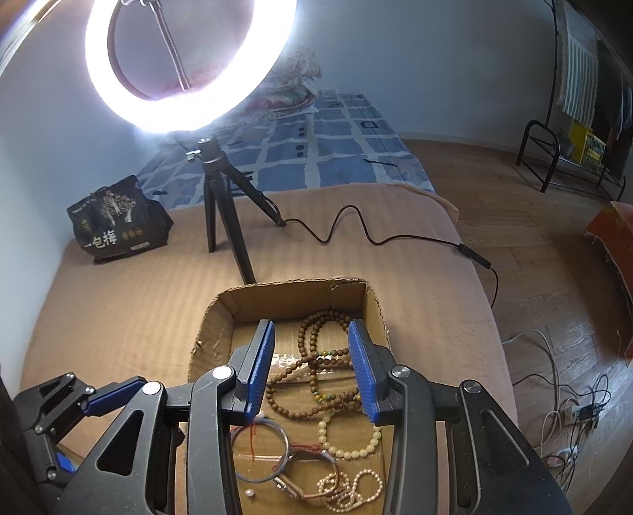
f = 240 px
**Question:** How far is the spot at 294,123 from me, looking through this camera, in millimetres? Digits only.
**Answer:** 797

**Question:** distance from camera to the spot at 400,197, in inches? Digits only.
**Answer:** 16.4

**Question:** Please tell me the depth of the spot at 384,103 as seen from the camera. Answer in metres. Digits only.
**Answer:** 1.207

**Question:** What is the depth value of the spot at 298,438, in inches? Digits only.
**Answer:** 7.6

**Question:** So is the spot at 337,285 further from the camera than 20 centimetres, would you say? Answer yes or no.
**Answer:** yes

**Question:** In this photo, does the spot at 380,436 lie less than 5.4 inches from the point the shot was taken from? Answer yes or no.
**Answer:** no

